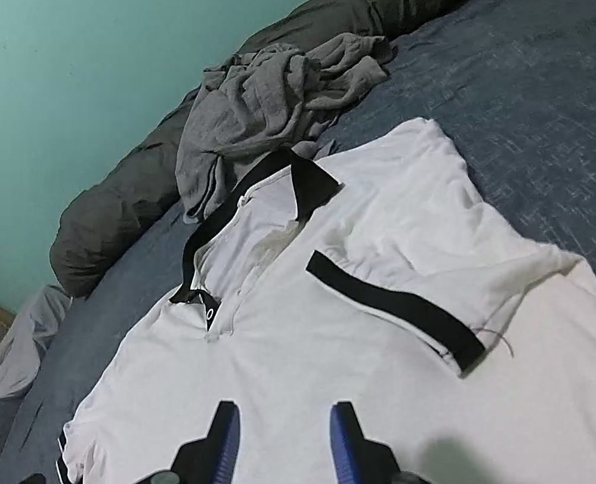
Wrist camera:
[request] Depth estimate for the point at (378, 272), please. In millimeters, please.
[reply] 231
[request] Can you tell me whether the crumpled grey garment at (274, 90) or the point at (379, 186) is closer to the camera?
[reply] point at (379, 186)
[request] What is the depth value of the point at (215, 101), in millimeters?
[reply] 621
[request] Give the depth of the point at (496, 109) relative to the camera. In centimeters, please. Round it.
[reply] 29
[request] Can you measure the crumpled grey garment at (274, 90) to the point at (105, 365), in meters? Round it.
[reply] 0.51
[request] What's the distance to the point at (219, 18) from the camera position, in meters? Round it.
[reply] 0.92
